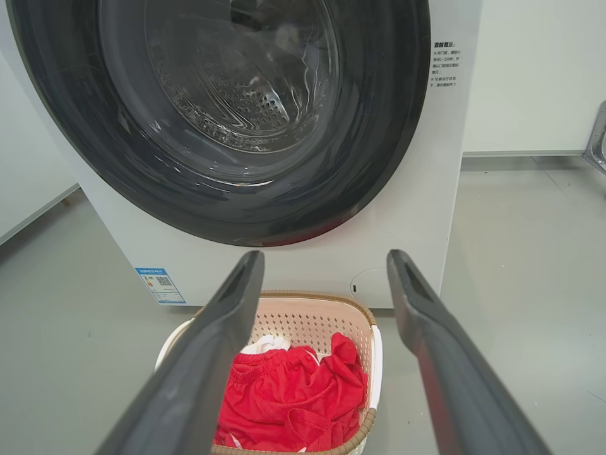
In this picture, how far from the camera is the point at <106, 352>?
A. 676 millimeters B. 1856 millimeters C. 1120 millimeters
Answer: A. 676 millimeters
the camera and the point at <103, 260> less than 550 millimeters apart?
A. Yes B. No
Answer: B. No
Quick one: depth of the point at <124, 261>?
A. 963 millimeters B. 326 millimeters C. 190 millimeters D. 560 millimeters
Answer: A. 963 millimeters
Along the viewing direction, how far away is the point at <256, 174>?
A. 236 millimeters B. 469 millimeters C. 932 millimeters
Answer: B. 469 millimeters
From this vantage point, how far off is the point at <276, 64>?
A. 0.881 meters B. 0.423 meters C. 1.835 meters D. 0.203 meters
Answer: B. 0.423 meters
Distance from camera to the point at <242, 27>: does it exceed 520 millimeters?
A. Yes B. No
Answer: B. No
